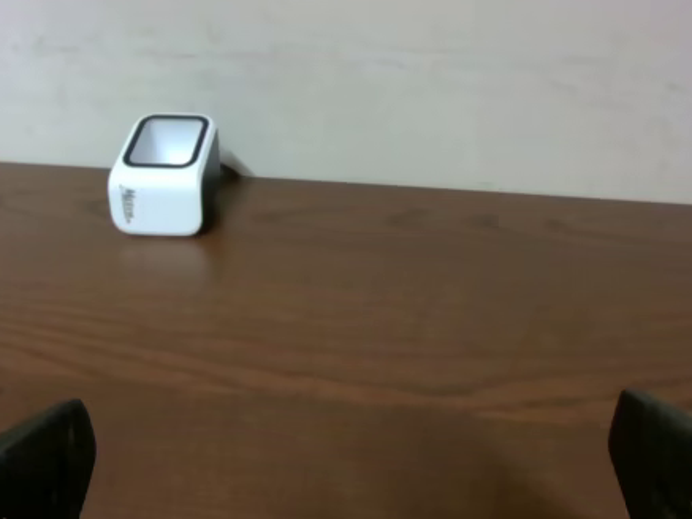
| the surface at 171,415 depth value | 31 centimeters |
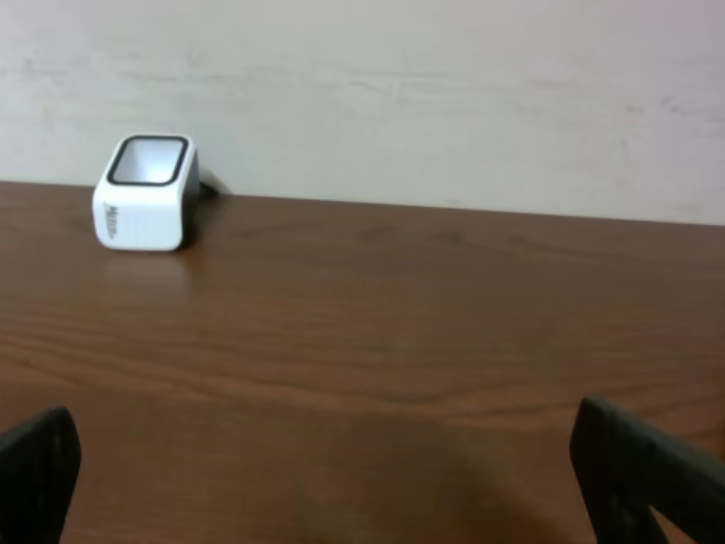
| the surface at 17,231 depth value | 49 centimeters |
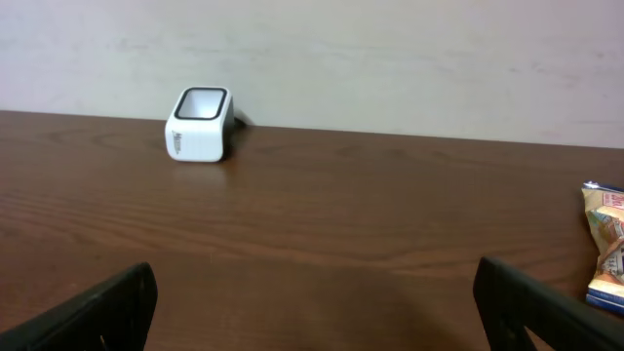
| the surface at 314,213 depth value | 40 centimeters |
